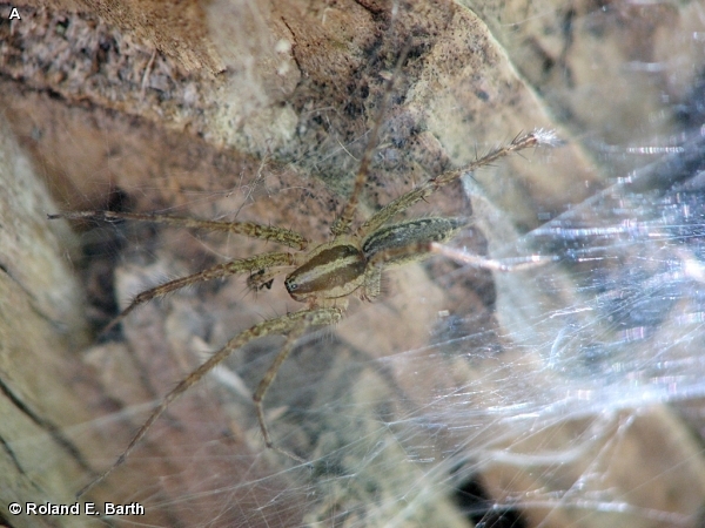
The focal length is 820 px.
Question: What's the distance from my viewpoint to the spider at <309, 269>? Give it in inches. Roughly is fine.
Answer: Depth: 3 inches.

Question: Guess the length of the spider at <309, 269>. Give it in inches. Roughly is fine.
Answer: That's around 2 inches.

